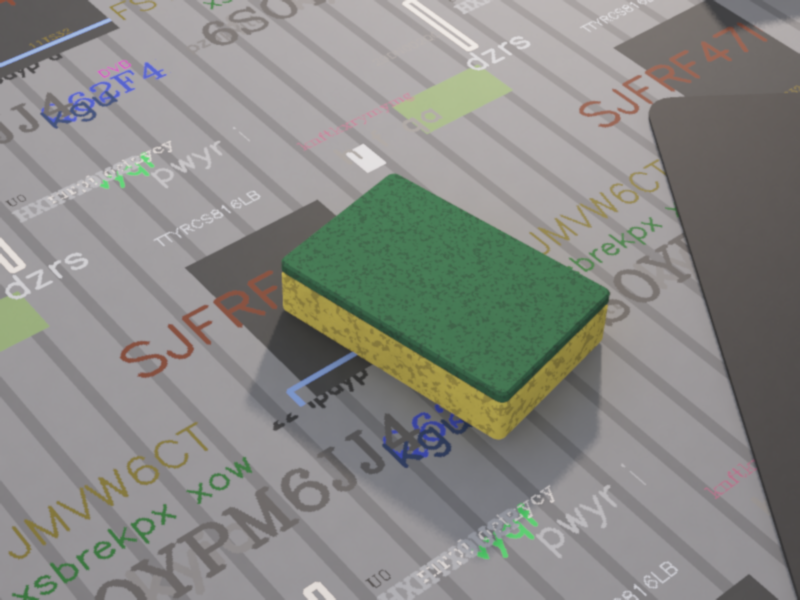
**How far into the scene is the sponge near (445, 303), counting from the camera?**
~60.9 cm

**How far away does pixel (308, 139) sit from the point where this was shot?**
~72.0 cm

**Depth to pixel (439, 362), please.**
~59.1 cm

**Pixel (297, 445) or pixel (274, 5): which one is farther away from the camera?**
Pixel (274, 5)

**Tell me the distance from the viewpoint to pixel (379, 247).**
~63.1 cm

**Find the depth of pixel (346, 201).**
~69.1 cm

